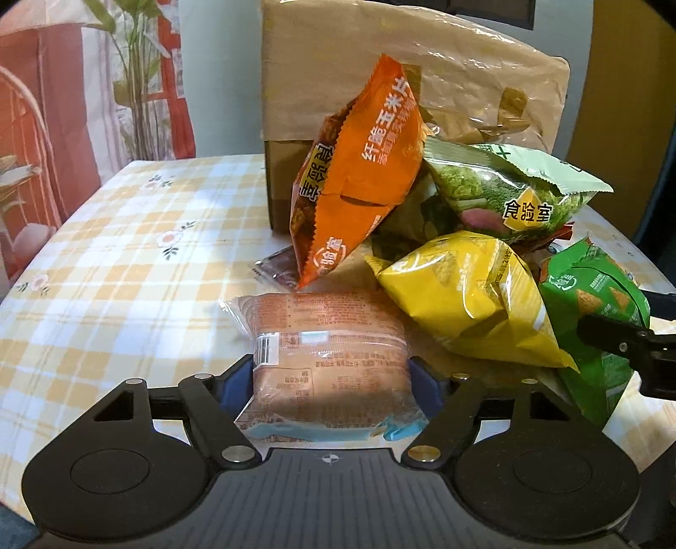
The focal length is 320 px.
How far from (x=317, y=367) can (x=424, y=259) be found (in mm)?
77

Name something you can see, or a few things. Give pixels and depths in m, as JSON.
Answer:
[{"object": "pale green bag", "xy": [507, 194], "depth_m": 0.170}, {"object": "cardboard box", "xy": [331, 63], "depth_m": 0.192}, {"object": "orange bag", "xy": [359, 178], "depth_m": 0.157}, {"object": "table", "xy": [106, 254], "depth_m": 0.266}, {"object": "dark small packet", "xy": [279, 270], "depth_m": 0.249}, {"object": "yellow bag", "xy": [469, 300], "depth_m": 0.148}]

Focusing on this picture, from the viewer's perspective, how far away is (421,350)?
7.80 inches

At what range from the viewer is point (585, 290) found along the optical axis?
0.142 m

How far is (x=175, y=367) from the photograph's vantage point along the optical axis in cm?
18.1

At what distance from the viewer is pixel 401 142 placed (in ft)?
0.495

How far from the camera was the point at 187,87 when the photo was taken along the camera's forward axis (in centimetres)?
85.6

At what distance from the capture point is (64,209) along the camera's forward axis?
0.358 m

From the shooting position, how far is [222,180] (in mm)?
397

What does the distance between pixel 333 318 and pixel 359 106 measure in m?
0.104

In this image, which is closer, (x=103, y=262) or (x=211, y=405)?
(x=211, y=405)

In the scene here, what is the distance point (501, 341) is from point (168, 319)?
0.718 feet

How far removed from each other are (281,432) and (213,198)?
309mm

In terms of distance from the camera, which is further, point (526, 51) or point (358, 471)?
point (526, 51)

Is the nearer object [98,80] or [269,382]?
[269,382]

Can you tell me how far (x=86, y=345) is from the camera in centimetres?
18.4

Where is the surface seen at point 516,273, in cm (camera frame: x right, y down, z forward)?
(10.0, -0.8, 15.0)

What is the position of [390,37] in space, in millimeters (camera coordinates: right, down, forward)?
(45, -187, 178)
